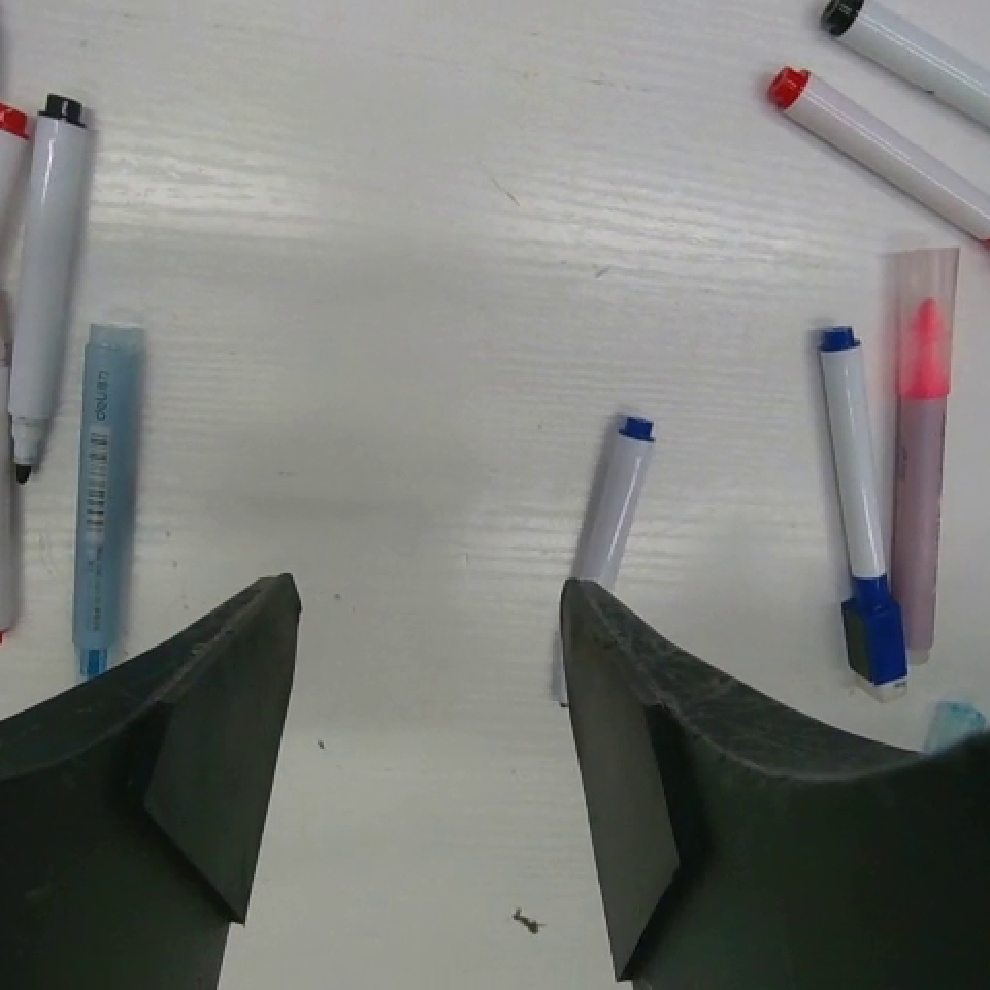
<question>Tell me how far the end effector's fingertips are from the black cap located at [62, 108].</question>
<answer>~13 cm.</answer>
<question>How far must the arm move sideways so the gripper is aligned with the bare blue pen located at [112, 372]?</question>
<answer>Left by 7 cm.</answer>
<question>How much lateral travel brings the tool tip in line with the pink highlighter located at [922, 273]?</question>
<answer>Right by 13 cm.</answer>
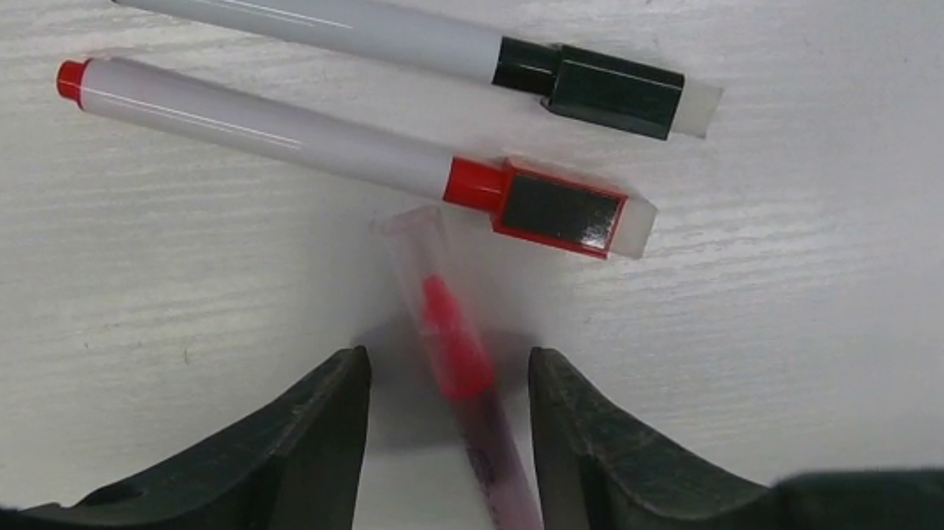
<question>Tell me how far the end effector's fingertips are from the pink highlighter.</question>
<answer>~3 cm.</answer>
